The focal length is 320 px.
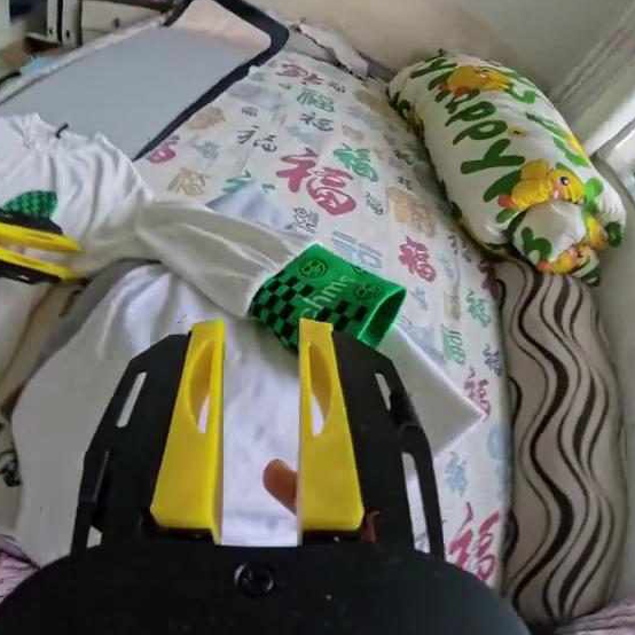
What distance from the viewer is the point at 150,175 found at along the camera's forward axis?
535 millimetres

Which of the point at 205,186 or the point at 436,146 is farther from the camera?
the point at 436,146

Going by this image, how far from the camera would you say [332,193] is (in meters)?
0.741

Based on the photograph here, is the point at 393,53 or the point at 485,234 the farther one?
the point at 393,53

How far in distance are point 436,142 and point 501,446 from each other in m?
0.986

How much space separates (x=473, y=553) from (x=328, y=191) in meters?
0.847

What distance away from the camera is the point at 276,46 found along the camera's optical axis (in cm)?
110.7

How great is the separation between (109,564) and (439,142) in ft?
4.194

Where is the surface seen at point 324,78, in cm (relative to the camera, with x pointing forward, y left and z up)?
(111.1, -6.5, 96.0)

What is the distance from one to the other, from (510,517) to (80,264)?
0.985 metres

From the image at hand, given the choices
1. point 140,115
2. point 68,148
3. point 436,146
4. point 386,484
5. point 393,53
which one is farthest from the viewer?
point 393,53

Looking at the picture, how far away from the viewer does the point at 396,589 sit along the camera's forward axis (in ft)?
0.140

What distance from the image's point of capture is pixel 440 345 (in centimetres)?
68.6

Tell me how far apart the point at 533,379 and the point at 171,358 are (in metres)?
0.913

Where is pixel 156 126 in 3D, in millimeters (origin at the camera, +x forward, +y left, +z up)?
(601, 349, 443)

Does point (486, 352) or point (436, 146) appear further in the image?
point (436, 146)

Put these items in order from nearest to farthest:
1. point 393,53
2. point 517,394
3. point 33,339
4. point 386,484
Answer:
point 386,484 → point 33,339 → point 517,394 → point 393,53

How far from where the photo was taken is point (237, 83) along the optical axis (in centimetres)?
83.3

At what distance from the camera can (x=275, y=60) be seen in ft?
3.392

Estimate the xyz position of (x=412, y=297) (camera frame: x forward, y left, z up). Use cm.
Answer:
(70.4, -20.9, 4.5)

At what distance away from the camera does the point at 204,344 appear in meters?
0.099

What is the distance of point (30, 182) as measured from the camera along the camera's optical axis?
1.311 feet

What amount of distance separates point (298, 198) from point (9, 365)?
618mm
